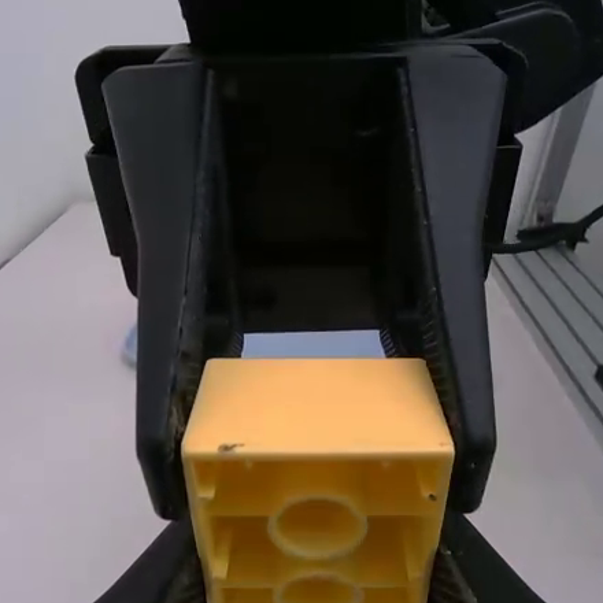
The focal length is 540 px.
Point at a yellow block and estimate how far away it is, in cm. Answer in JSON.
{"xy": [318, 406], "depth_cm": 6.8}
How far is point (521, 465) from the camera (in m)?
0.467
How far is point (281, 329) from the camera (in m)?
0.145
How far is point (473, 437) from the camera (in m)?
0.063
